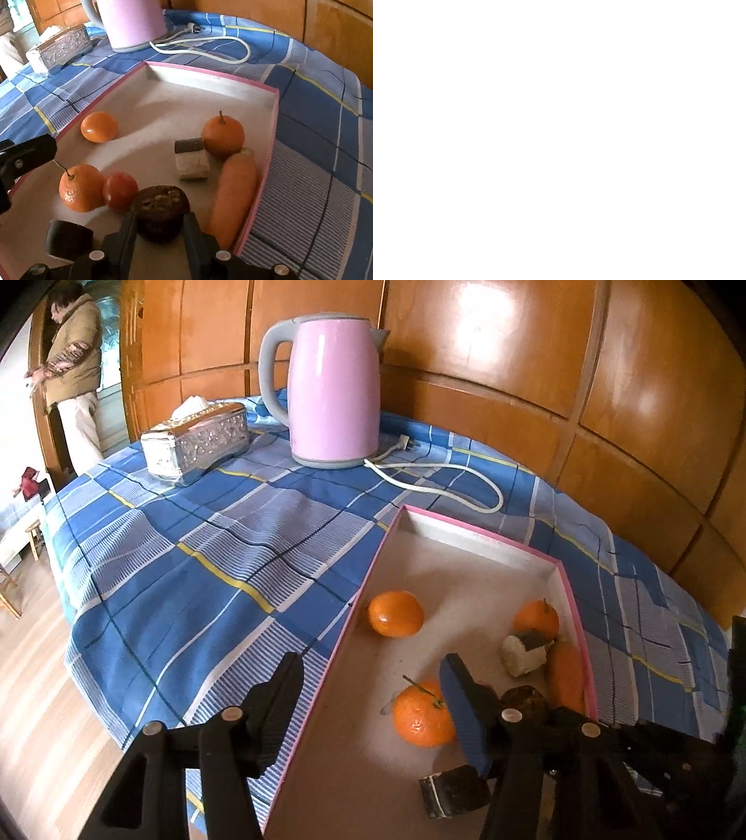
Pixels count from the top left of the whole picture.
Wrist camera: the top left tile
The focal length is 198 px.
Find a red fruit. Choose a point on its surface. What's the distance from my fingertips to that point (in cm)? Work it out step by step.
Where the fingertips would meet: at (160, 219), depth ≈ 12.9 cm
Red fruit: at (120, 187), depth ≈ 13.9 cm
Forward = object depth − fingertip depth = 13.9 − 12.9 = 1.0 cm
Right of the fingertips ≈ -2.9 cm
Down from the fingertips ≈ -2.1 cm
Distance = √(forward² + right² + down²) = √(1.0² + (-2.9)² + (-2.1)²) = 3.7 cm
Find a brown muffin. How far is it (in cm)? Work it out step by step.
Pixel: (161, 207)
Opposite edges: (158, 185), (168, 242)
Apparent size = √((168 − 158)² + (242 − 185)²) = 58 px
True size ≈ 4.0 cm
Depth = focal length × true size / apparent size = 198 × 4.0 / 58 = 13.7 cm
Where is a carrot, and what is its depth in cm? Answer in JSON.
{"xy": [233, 194], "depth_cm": 12.3}
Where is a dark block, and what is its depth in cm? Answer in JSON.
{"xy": [68, 237], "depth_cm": 11.3}
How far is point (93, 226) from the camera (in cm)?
14.8
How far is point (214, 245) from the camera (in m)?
0.09
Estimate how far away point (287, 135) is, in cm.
18.0
